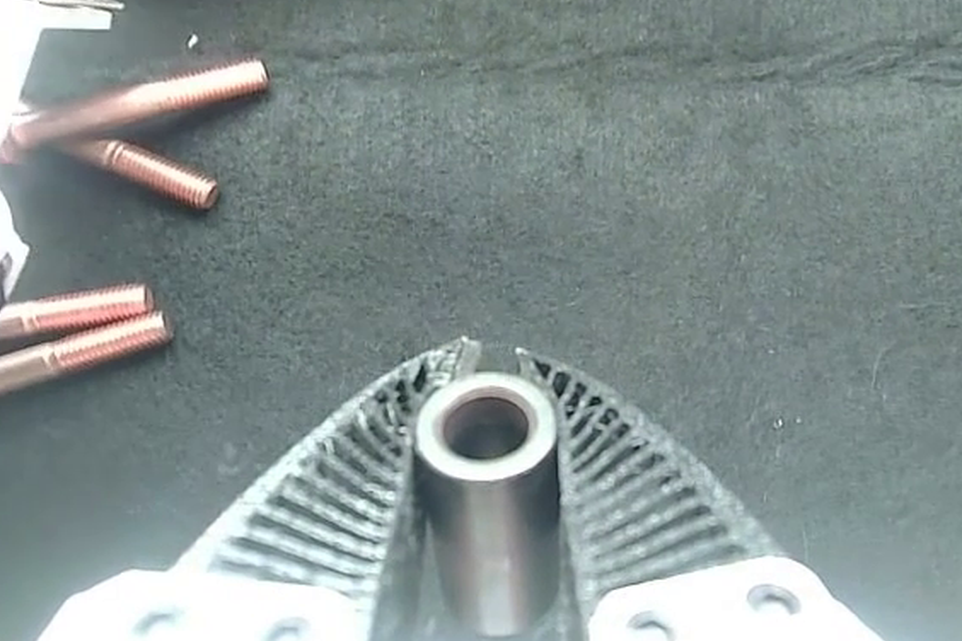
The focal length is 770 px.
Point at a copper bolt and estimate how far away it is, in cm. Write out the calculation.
Location: (149, 169)
Edge pixels: (80, 141), (217, 198)
Apparent size = √((217 - 80)² + (198 - 141)²) = 148 px
Actual size ≈ 4.3 cm
Depth = focal length × actual size / apparent size = 770 × 4.3 / 148 = 22.4 cm
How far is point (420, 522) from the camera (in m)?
0.101
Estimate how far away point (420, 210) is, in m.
0.229
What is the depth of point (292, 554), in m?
0.085
